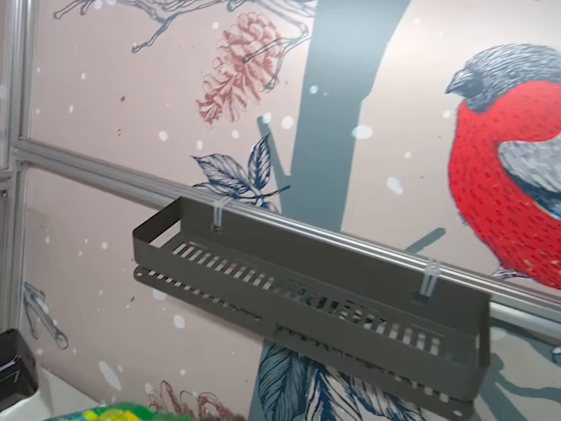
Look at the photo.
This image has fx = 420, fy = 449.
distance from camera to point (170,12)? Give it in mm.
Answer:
631 mm
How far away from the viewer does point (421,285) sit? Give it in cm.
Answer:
50.9 cm
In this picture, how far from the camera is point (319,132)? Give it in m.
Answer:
0.585 m
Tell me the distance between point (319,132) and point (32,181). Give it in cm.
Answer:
57.5 cm
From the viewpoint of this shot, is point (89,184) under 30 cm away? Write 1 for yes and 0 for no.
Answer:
0
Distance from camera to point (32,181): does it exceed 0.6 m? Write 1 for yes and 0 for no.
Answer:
1
